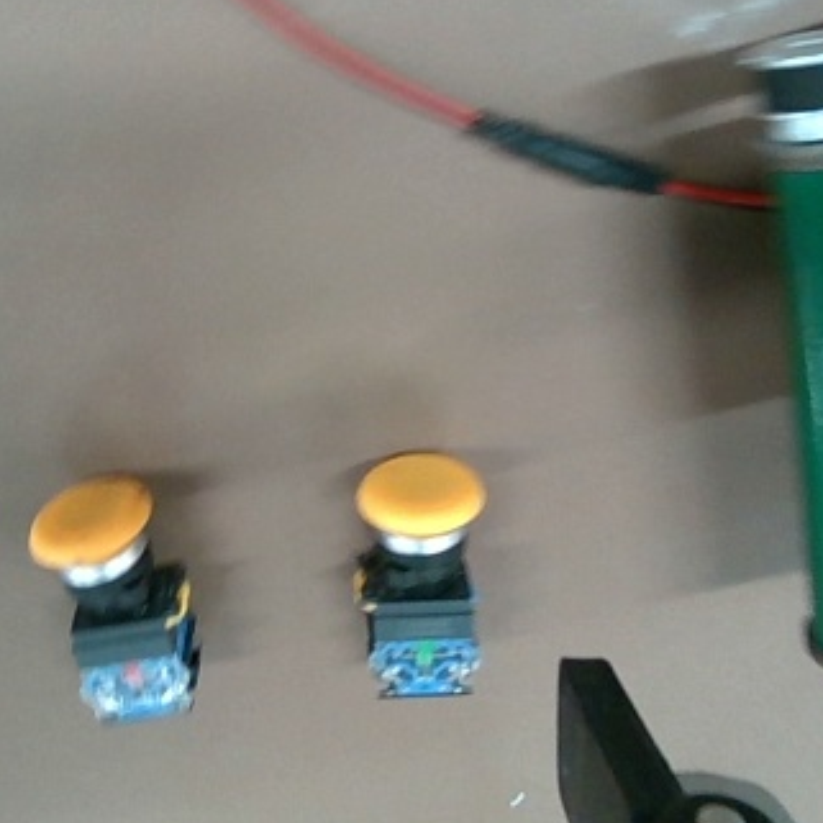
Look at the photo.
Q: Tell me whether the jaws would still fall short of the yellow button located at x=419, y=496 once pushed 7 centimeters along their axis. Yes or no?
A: Yes
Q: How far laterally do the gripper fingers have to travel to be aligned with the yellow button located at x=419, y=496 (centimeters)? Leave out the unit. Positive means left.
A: -3.7
